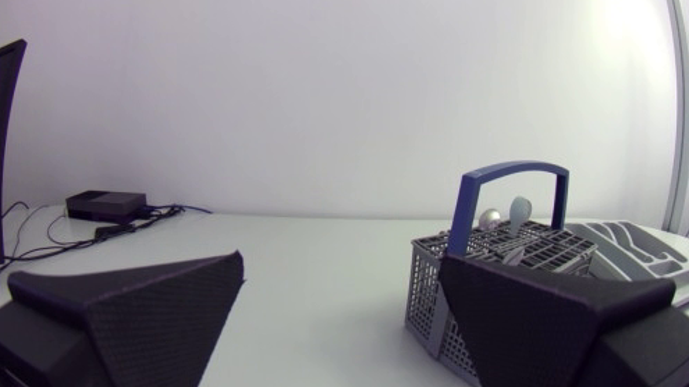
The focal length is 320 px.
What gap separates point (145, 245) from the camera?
560mm

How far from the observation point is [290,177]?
0.784 meters

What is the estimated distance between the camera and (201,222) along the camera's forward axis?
2.400 ft

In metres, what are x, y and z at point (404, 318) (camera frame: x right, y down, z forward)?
(0.080, 0.167, 0.395)

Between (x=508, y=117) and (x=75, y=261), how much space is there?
1076mm

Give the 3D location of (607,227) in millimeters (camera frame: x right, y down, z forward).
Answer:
(621, 88, 552)

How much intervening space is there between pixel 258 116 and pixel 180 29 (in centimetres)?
33.6

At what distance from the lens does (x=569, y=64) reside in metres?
0.721

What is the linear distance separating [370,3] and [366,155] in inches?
15.27

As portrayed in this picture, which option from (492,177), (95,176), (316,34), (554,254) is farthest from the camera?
(95,176)

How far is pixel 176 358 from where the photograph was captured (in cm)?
6.2

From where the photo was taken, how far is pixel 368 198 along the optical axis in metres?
0.802

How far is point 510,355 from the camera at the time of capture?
0.206ft

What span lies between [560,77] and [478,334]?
38.08 inches

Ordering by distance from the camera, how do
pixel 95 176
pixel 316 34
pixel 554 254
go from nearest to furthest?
pixel 554 254, pixel 316 34, pixel 95 176

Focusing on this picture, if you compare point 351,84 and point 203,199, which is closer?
point 351,84

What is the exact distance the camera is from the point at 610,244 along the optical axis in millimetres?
472

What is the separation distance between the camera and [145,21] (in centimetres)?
66.0

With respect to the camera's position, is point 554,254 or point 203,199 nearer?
point 554,254

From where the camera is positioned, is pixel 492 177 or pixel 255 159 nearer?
pixel 492 177

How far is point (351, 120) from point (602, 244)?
65.4 cm

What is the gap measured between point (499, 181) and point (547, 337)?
85.0 cm

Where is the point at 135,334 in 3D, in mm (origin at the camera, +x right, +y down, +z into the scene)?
(-43, 30, 50)
